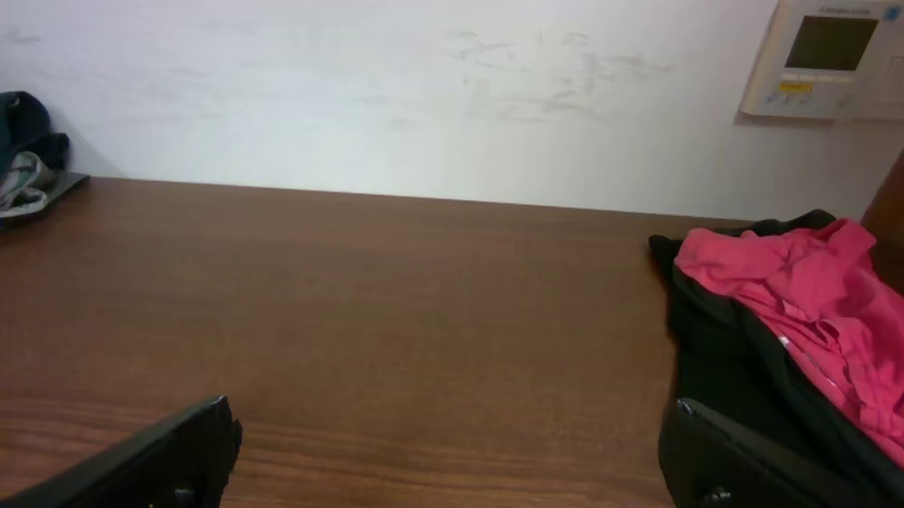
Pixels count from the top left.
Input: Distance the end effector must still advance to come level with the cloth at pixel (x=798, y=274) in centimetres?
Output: Something like 27.2 cm.
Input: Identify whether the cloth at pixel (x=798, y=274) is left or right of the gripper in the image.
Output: Right!
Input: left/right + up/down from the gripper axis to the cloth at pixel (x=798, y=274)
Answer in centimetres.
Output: It's 29.5 cm right and 10.5 cm down in the gripper's frame.
